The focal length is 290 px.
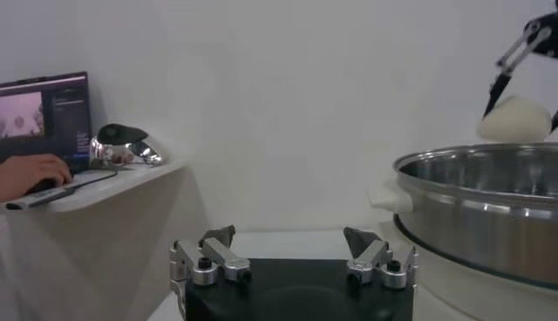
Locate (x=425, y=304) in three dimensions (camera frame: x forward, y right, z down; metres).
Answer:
(0.319, 0.164, 0.161)

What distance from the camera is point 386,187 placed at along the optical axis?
352 mm

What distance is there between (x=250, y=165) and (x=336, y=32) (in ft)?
1.25

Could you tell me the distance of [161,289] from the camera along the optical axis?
0.87m

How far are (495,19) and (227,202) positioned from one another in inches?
29.27

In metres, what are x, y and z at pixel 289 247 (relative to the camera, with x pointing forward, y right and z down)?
(0.659, 0.020, 0.196)

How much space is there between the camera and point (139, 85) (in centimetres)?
77.0

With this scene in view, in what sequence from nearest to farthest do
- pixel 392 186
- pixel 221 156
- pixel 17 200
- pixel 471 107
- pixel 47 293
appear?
pixel 392 186 < pixel 17 200 < pixel 471 107 < pixel 221 156 < pixel 47 293

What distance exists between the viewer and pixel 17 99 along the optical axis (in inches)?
32.14

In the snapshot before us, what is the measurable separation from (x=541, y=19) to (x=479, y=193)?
234 millimetres

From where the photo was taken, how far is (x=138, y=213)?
83.2cm

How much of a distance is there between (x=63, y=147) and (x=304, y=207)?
69.5cm

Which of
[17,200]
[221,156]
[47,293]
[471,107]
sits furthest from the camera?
[47,293]

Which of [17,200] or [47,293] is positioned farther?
[47,293]

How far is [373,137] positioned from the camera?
0.68 meters

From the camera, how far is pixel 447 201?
0.860 ft

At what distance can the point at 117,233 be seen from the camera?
85.9 cm

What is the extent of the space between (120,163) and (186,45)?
337mm

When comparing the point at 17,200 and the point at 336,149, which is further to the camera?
the point at 336,149

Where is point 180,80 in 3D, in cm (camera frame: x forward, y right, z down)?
(74.7, -26.2, -21.1)

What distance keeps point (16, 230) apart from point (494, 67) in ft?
4.71

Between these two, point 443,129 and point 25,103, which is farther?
point 25,103

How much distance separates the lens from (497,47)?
60.3 cm
